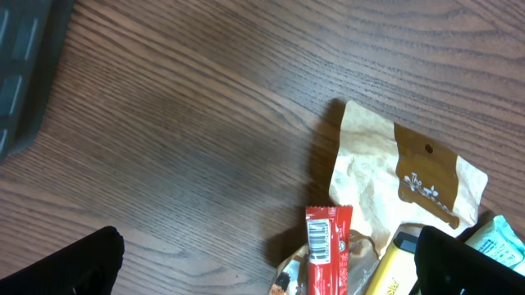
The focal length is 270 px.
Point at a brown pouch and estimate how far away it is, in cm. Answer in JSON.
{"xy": [407, 183], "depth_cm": 18.5}
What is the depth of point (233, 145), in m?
0.220
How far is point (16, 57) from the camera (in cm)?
15.3
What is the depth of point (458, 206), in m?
0.206
